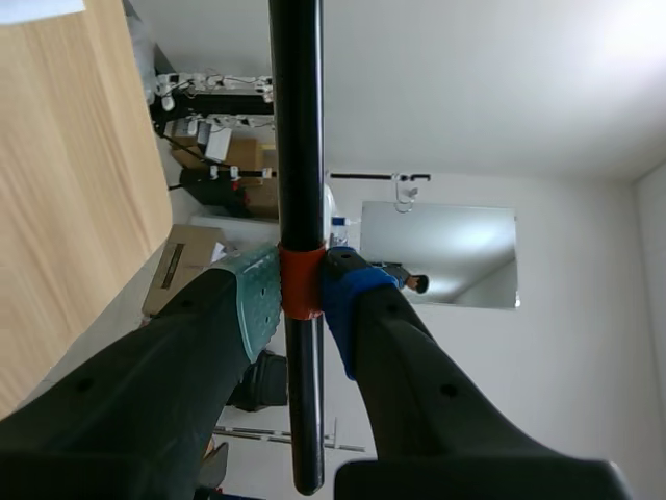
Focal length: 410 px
Q: Between pixel [130, 202] and pixel [67, 224], how far is it (centimeters)?
A: 10 cm
Q: Which sits closer to the camera, pixel [573, 431] or pixel [130, 202], in this frame?
A: pixel [130, 202]
Q: What's the distance from my viewpoint to pixel [339, 380] (centimeters)?
A: 215 cm
